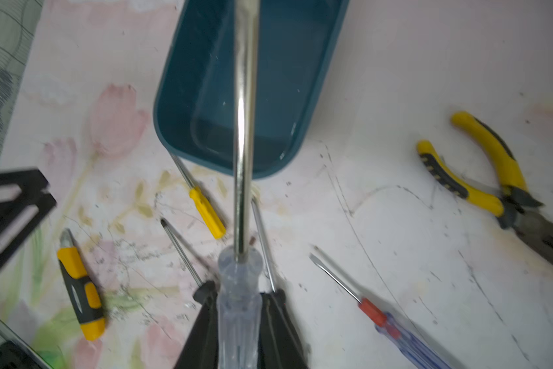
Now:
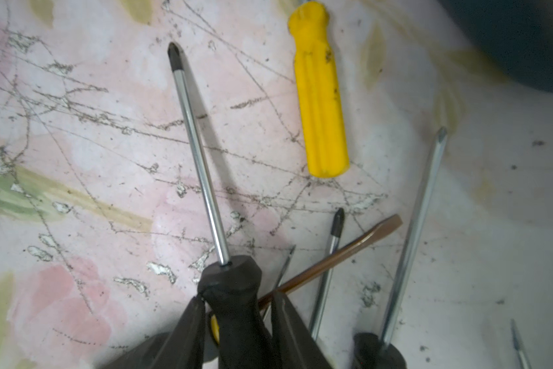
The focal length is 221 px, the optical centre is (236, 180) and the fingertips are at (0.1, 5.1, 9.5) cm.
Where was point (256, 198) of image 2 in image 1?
[209, 256]
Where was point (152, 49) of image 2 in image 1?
[156, 223]
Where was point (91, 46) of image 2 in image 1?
[138, 233]
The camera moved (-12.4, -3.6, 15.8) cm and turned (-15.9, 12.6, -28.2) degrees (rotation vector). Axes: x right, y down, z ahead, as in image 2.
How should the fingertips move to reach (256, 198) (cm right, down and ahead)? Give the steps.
Match in image 1: (209, 256)
Lens distortion: small
Corrected for the turn = (209, 256) rotated by (15.9, -12.6, 28.2) degrees = (142, 163)
Parallax in x = 142 - 256 = -114 px
Pixels from centre = 142 - 236 = -94 px
Depth = (focal length * move right - pixels from centre * move ahead) / parallax = (221 * (-12.4) - (-94) * 15.8) / (-114) = (-2740.4 - (-1485.2)) / (-114) = -1255.2 / (-114) = 11.0 cm
Right of the camera = (x - centre x) * depth / focal length = (256 - 236) * 11.0 / 221 = 1.0 cm
Down from the camera = (y - centre y) * depth / focal length = (198 - 180) * 11.0 / 221 = 0.9 cm
Offset = (right, down, depth) - fingertips = (1.0, 0.9, 11.0) - (0.1, 5.1, 9.5) = (0.9, -4.2, 1.5) cm
Between the fingers? no
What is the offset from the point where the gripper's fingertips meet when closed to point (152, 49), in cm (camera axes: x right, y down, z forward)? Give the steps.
Match in image 1: (156, 223)
Lens distortion: small, but non-square pixels can throw off triangulation
Depth ~ 11.1 cm
Right of the camera ~ -4.2 cm
Down from the camera ~ -6.1 cm
Offset = (right, down, depth) - fingertips = (-4.2, -6.1, 11.1) - (0.1, 5.1, 9.5) = (-4.3, -11.2, 1.6) cm
Between the fingers? no
